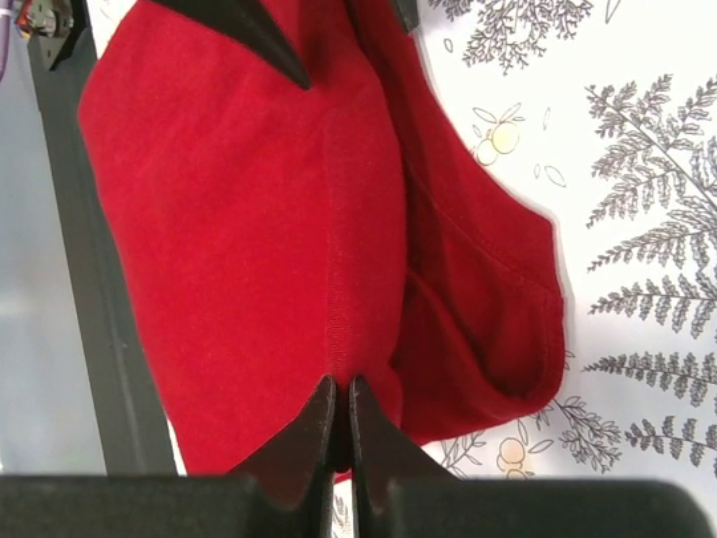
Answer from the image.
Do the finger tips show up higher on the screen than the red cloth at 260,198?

no

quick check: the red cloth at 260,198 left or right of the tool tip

left

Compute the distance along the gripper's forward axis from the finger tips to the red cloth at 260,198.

4.2 inches

